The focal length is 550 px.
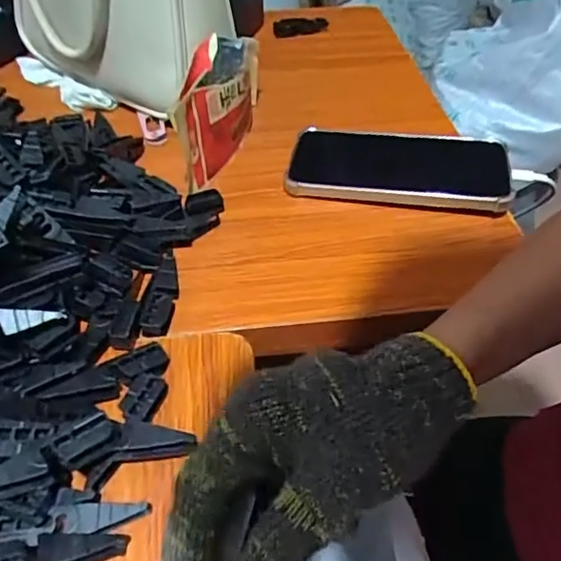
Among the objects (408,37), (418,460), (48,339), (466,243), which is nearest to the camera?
(418,460)

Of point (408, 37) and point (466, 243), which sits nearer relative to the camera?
point (466, 243)

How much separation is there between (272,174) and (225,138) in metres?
0.048

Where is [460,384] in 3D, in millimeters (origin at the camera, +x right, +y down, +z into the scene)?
(78, 45, 237)

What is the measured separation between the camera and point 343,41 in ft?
2.012

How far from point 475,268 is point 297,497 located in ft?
0.738

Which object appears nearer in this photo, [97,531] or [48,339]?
[97,531]

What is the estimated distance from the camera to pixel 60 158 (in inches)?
16.19

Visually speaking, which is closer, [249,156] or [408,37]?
[249,156]

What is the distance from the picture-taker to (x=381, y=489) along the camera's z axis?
0.220 m

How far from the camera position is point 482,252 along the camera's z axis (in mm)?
385

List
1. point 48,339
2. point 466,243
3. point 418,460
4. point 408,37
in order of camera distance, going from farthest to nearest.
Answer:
1. point 408,37
2. point 466,243
3. point 48,339
4. point 418,460

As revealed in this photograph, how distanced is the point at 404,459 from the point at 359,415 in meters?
0.026

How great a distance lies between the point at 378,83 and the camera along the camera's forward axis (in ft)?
1.815

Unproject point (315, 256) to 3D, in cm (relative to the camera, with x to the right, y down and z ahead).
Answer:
(2.4, -1.7, 38.6)

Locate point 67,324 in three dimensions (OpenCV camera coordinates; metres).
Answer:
(-0.113, 0.023, 0.292)

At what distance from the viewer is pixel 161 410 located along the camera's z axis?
0.988 ft

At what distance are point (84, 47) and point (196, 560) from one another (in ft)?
1.373

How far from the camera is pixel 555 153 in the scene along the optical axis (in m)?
1.009

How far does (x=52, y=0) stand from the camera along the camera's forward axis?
1.532ft

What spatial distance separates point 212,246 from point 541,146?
2.724 ft

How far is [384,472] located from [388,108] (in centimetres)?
38.6

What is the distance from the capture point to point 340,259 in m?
0.383
